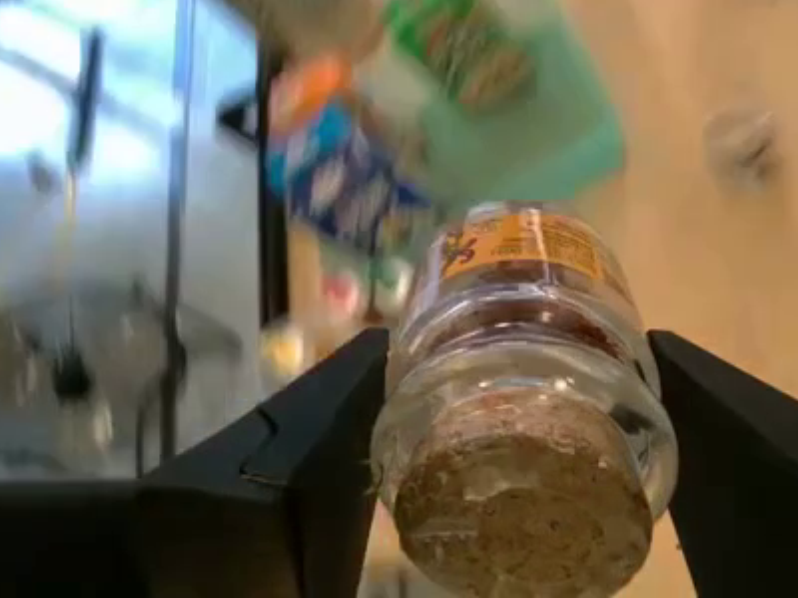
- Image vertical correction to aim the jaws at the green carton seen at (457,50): up
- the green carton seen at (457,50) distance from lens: 50.1 cm
